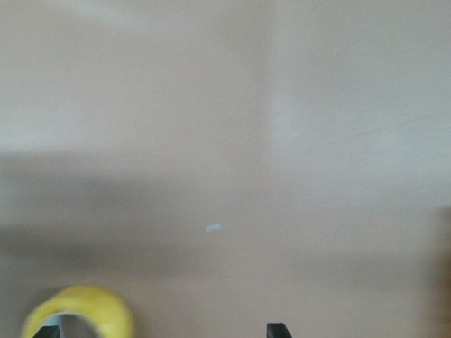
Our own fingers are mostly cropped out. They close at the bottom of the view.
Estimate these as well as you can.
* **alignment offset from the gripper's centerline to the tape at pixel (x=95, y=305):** Left: 81 millimeters / down: 64 millimeters.
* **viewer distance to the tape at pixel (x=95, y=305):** 347 millimeters.
